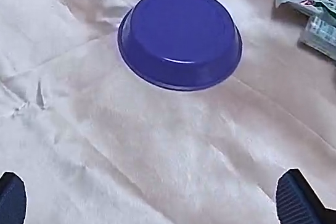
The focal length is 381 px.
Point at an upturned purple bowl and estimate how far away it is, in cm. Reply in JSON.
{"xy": [180, 38], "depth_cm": 21.9}
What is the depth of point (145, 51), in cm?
21.5
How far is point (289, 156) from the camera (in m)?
0.19
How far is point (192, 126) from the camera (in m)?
0.20
